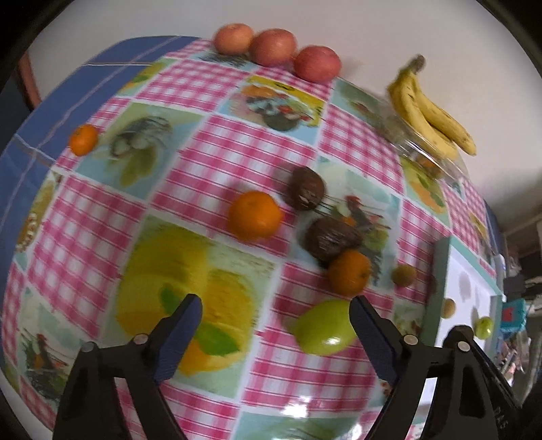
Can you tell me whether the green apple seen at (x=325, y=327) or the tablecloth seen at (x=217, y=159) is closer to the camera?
green apple

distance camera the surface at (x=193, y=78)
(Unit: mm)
204

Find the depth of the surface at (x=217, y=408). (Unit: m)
0.114

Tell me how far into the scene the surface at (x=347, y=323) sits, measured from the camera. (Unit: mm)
127

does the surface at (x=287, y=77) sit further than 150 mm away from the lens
yes

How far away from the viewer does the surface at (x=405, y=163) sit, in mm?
254

